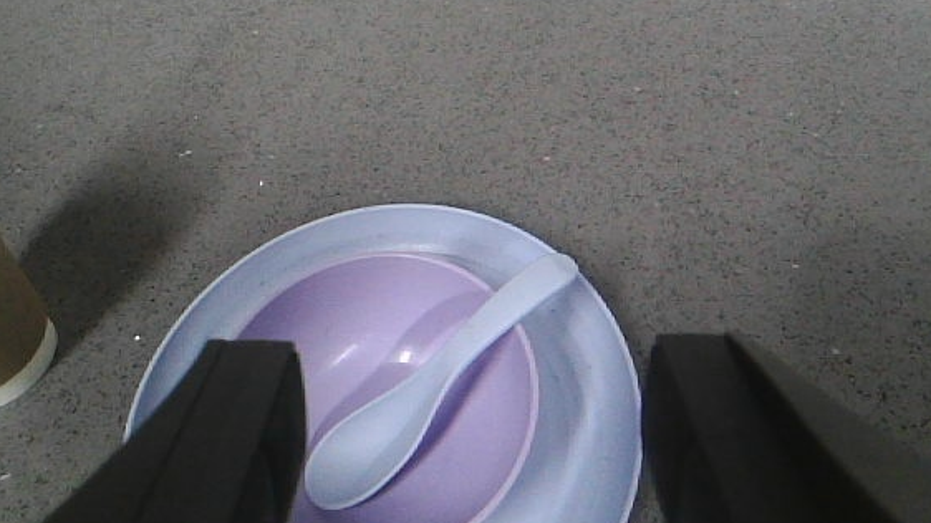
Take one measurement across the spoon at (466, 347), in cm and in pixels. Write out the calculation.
Actual span ~ 15.1 cm
Edges: (313, 501), (561, 253)
Span in pixels = sqrt((561 - 313)**2 + (501 - 253)**2) = 351 px
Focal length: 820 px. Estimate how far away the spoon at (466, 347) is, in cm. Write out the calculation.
Depth = focal length * actual span / span in pixels = 820 * 15.1 / 351 = 35.3 cm
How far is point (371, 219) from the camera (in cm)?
43.5
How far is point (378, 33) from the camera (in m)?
0.583
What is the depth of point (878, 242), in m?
0.432
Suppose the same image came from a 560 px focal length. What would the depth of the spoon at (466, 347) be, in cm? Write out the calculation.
Depth = focal length * actual span / span in pixels = 560 * 15.1 / 351 = 24.1 cm
